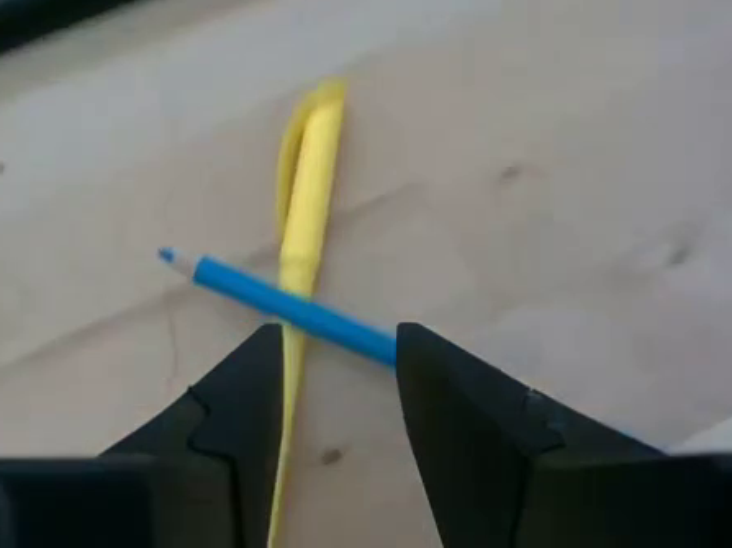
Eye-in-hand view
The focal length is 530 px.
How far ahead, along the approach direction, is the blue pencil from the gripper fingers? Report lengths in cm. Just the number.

2.8

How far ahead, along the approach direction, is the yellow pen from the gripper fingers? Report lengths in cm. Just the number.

7.6

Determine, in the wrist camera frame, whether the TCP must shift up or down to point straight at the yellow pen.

up

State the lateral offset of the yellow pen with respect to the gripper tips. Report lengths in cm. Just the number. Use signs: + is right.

-0.4

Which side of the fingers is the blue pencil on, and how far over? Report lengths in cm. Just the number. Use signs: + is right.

-0.3

